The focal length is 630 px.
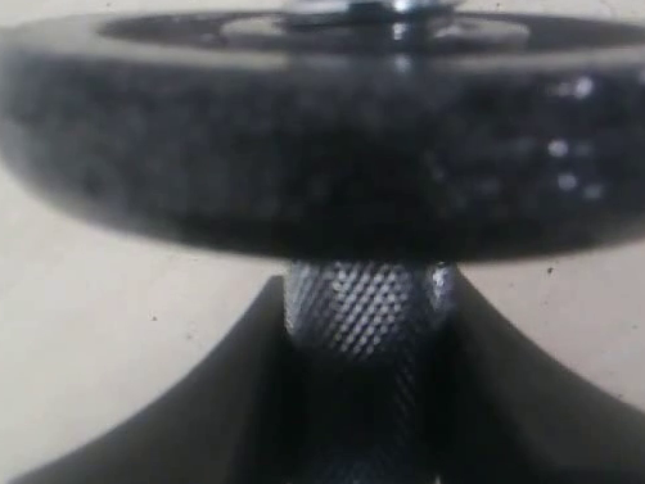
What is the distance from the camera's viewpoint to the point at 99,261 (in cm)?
25.6

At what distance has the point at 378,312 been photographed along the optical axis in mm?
96

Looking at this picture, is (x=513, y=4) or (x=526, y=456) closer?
(x=526, y=456)

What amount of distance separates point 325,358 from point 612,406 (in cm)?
4.2

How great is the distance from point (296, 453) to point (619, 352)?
0.354 feet

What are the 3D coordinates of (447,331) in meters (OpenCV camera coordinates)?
(0.020, 0.014, 0.100)

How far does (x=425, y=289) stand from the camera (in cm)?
9.7

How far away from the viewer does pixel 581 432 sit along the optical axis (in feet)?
0.22

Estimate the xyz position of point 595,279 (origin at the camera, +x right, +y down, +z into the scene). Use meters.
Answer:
(0.076, 0.010, 0.175)

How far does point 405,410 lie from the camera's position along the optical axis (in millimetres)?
99

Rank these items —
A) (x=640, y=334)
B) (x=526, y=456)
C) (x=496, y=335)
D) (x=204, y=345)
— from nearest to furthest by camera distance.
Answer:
(x=526, y=456), (x=496, y=335), (x=640, y=334), (x=204, y=345)

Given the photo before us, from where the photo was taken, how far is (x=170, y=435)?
0.07 m

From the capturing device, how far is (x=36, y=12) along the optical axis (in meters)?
0.28

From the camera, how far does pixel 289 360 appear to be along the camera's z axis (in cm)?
10.4

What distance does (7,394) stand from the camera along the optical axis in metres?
0.27

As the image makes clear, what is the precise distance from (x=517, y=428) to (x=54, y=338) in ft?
0.76

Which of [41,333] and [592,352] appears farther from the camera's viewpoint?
[41,333]

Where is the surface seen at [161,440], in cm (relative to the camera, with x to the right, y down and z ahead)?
(-1.7, 2.1, 7.0)

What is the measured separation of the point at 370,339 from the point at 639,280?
0.353 ft

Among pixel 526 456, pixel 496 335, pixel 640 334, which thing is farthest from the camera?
pixel 640 334

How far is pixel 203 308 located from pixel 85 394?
0.06 m

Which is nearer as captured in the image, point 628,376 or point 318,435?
point 318,435

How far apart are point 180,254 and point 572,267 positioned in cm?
13.8
